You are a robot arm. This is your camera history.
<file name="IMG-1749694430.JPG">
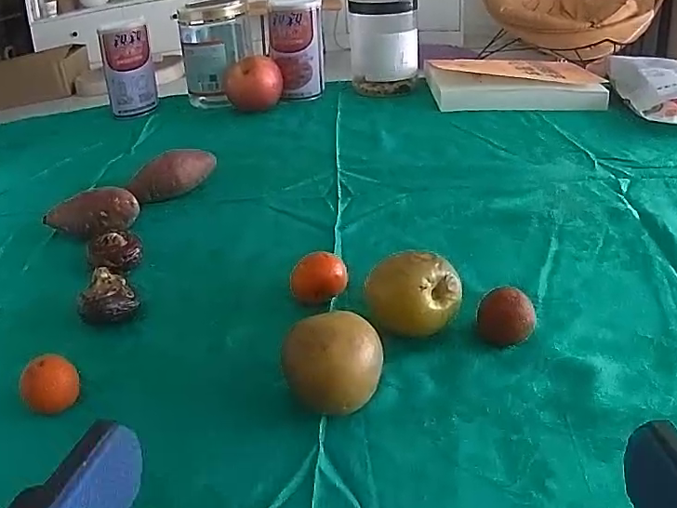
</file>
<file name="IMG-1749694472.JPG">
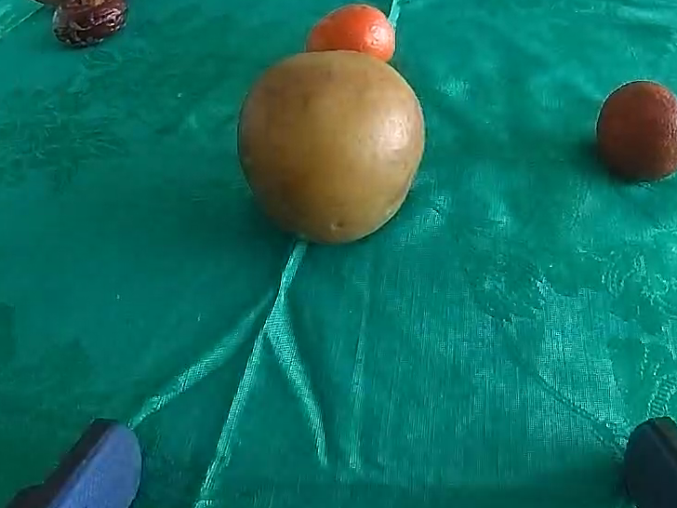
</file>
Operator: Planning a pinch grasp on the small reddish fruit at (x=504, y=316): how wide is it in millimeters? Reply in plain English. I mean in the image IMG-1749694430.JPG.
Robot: roughly 32 millimetres
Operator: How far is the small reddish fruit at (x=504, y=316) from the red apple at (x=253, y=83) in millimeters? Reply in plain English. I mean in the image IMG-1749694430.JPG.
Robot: They're about 428 millimetres apart.
